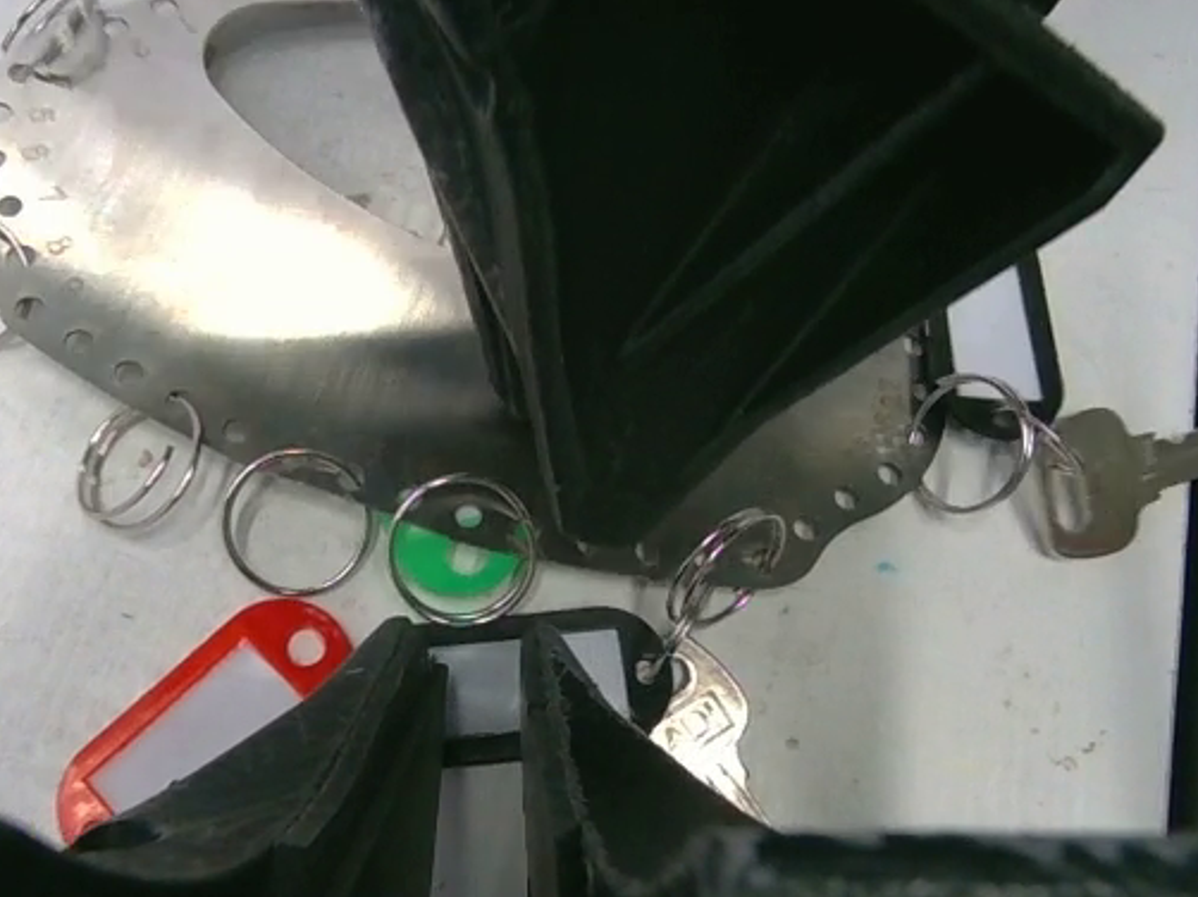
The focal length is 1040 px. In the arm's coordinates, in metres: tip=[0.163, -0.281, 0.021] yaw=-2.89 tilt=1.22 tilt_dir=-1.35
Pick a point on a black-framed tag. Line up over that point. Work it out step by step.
Black-framed tag: pixel (485, 683)
Going straight down, the gripper lands at: (467, 657)
Gap right in the picture ≈ 0.003 m
Gap up in the picture ≈ -0.004 m
Picture right, in the arm's axes = (cos(yaw), sin(yaw)) = (cos(-2.89), sin(-2.89)) = (-0.969, -0.249)
Picture up, in the arm's axes = (-sin(yaw), cos(yaw)) = (0.249, -0.969)
Move = gap right · picture right + gap up · picture up = 0.003 · (-0.969, -0.249) + (-0.004) · (0.249, -0.969) = (-0.004, 0.003) m
Goal = tip + move = (0.163, -0.281) + (-0.004, 0.003) = (0.159, -0.278) m
Distance to move = √((-0.004)² + 0.003²) = 0.005 m
Lined up to begin with (within 0.02 m)? 0.005 < 0.02, so yes
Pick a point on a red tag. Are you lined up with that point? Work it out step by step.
Red tag: pixel (182, 714)
Going straight down, the gripper lands at: (467, 657)
Gap right in the picture ≈ -0.042 m
Gap up in the picture ≈ -0.010 m
Picture right, in the arm's axes = (cos(yaw), sin(yaw)) = (cos(-2.89), sin(-2.89)) = (-0.969, -0.249)
Picture up, in the arm's axes = (-sin(yaw), cos(yaw)) = (0.249, -0.969)
Move = gap right · picture right + gap up · picture up = -0.042 · (-0.969, -0.249) + (-0.010) · (0.249, -0.969) = (0.038, 0.020) m
Goal = tip + move = (0.163, -0.281) + (0.038, 0.020) = (0.201, -0.261) m
Distance to move = √(0.038² + 0.020²) = 0.043 m
Lined up (within 0.02 m)? 0.043 ≥ 0.02, so no
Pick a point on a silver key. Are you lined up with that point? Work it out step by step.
Silver key: pixel (707, 714)
Going straight down, the gripper lands at: (467, 657)
Gap right in the picture ≈ 0.038 m
Gap up in the picture ≈ -0.008 m
Picture right, in the arm's axes = (cos(yaw), sin(yaw)) = (cos(-2.89), sin(-2.89)) = (-0.969, -0.249)
Picture up, in the arm's axes = (-sin(yaw), cos(yaw)) = (0.249, -0.969)
Move = gap right · picture right + gap up · picture up = 0.038 · (-0.969, -0.249) + (-0.008) · (0.249, -0.969) = (-0.039, -0.002) m
Goal = tip + move = (0.163, -0.281) + (-0.039, -0.002) = (0.124, -0.283) m
Distance to move = √((-0.039)² + (-0.002)²) = 0.039 m
Lined up (within 0.02 m)? 0.039 ≥ 0.02, so no
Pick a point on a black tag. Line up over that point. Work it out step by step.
Black tag: pixel (993, 344)
Going straight down, the gripper lands at: (467, 657)
Gap right in the picture ≈ 0.094 m
Gap up in the picture ≈ 0.060 m
Picture right, in the arm's axes = (cos(yaw), sin(yaw)) = (cos(-2.89), sin(-2.89)) = (-0.969, -0.249)
Picture up, in the arm's axes = (-sin(yaw), cos(yaw)) = (0.249, -0.969)
Move = gap right · picture right + gap up · picture up = 0.094 · (-0.969, -0.249) + 0.060 · (0.249, -0.969) = (-0.076, -0.082) m
Goal = tip + move = (0.163, -0.281) + (-0.076, -0.082) = (0.087, -0.363) m
Distance to move = √((-0.076)² + (-0.082)²) = 0.112 m
Lined up to begin with (within 0.02 m)? 0.112 ≥ 0.02, so no
